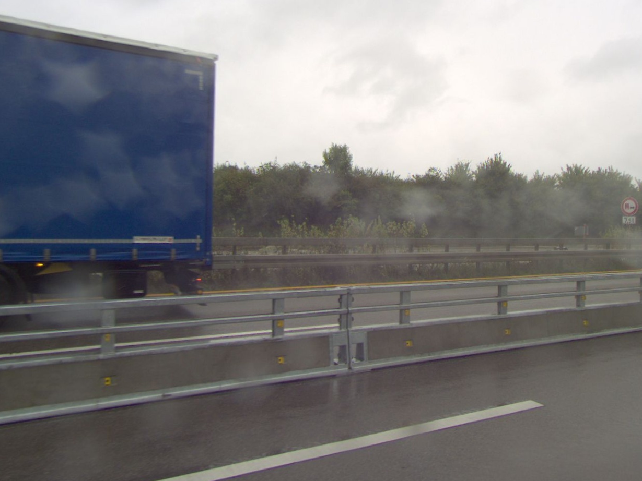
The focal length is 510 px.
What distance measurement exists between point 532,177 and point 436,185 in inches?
491

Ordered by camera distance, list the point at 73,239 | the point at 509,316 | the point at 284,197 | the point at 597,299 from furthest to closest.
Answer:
the point at 284,197 > the point at 73,239 > the point at 597,299 > the point at 509,316

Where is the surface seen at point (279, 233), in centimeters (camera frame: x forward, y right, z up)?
(851, -67, 12)

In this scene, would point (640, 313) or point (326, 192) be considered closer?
point (640, 313)

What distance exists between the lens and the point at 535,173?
54.7 metres

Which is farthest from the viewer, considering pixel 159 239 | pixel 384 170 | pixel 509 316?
pixel 384 170

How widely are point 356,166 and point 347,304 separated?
140 ft

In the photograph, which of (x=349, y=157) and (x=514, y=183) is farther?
(x=514, y=183)

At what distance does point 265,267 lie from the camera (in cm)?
852

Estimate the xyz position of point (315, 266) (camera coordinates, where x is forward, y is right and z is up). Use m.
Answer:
(14.02, -0.15, -0.68)

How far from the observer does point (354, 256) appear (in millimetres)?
13859

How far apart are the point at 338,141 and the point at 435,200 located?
10169 mm

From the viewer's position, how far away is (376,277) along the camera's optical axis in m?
14.2

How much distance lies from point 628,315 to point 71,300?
295 inches

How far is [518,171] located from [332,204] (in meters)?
21.2

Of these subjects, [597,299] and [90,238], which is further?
[90,238]

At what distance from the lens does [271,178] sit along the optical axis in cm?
854

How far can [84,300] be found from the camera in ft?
13.9

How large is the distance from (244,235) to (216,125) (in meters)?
1.72

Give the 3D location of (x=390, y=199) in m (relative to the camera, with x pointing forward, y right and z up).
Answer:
(43.86, 6.00, 3.47)

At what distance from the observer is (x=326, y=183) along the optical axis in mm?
42327

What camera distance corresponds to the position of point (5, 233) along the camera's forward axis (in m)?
7.01

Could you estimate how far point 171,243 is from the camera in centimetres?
791
